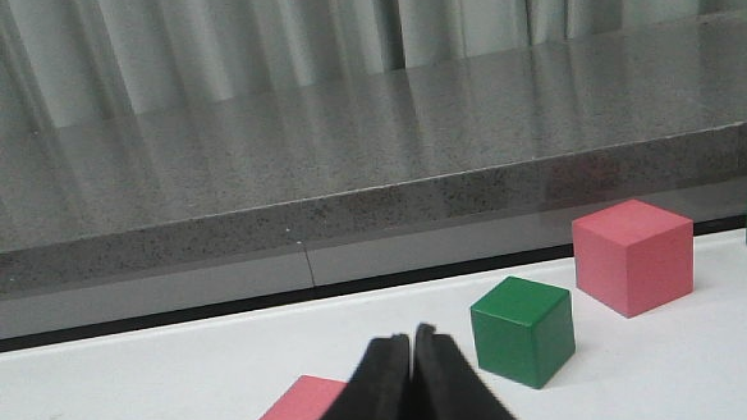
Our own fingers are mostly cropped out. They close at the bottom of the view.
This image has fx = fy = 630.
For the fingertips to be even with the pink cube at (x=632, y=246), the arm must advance 31 centimeters.
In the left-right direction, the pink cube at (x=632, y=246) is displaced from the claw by 16 centimeters to the right.
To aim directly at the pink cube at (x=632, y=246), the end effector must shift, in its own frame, down.
